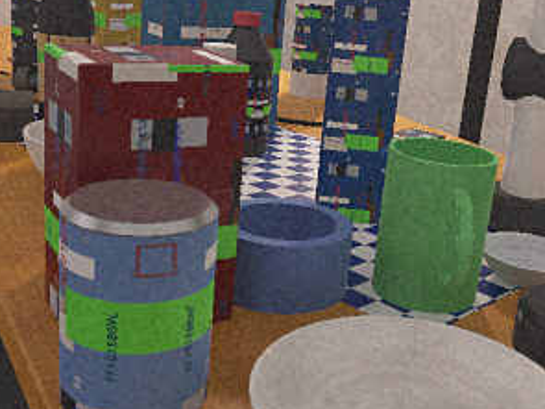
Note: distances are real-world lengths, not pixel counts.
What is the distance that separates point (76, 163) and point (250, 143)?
456mm

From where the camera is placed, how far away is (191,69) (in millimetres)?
431

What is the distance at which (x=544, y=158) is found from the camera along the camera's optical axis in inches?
26.55

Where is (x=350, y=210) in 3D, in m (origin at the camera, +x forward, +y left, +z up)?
(0.688, -0.070, -0.005)

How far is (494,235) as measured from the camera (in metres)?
0.62

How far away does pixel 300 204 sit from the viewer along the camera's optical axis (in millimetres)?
579

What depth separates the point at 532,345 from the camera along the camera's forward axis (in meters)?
0.46

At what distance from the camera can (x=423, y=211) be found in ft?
1.67

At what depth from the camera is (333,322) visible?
46.1 centimetres

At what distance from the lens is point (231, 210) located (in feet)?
1.55

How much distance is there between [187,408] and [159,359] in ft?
0.12

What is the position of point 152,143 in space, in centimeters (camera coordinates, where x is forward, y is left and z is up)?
(43.4, 6.6, 3.4)

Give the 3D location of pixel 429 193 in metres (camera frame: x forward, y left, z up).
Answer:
(0.503, -0.104, 0.007)

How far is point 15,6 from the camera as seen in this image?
1079 mm
